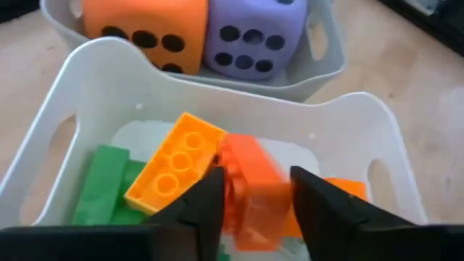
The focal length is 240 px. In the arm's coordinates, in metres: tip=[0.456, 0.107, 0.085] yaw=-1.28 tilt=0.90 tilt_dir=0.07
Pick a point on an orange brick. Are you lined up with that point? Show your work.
Orange brick: at (249, 192)
Spot straight below the gripper: (255, 173)
Gap right in the picture ≈ -0.007 m
Gap up in the picture ≈ -0.012 m
Picture right, in the arm's axes = (cos(yaw), sin(yaw)) = (cos(-1.28), sin(-1.28)) = (0.287, -0.958)
Picture up, in the arm's axes = (-sin(yaw), cos(yaw)) = (0.958, 0.287)
Move = gap right × picture right + gap up × picture up = -0.007 × (0.287, -0.958) + (-0.012) × (0.958, 0.287) = (-0.014, 0.003) m
Goal = tip + move = (0.456, 0.107) + (-0.014, 0.003) = (0.442, 0.110) m
Length of the move = √((-0.014)² + 0.003²) = 0.014 m
Lined up (within 0.02 m)? 0.014 < 0.02, so yes
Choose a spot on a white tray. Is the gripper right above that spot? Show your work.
White tray: at (109, 80)
Spot straight below the gripper: (255, 173)
Gap right in the picture ≈ -0.082 m
Gap up in the picture ≈ 0.060 m
Picture right, in the arm's axes = (cos(yaw), sin(yaw)) = (cos(-1.28), sin(-1.28)) = (0.287, -0.958)
Picture up, in the arm's axes = (-sin(yaw), cos(yaw)) = (0.958, 0.287)
Move = gap right × picture right + gap up × picture up = -0.082 × (0.287, -0.958) + 0.060 × (0.958, 0.287) = (0.034, 0.096) m
Goal = tip + move = (0.456, 0.107) + (0.034, 0.096) = (0.490, 0.203) m
Length of the move = √(0.034² + 0.096²) = 0.102 m
Lined up (within 0.02 m)? 0.102 ≥ 0.02, so no
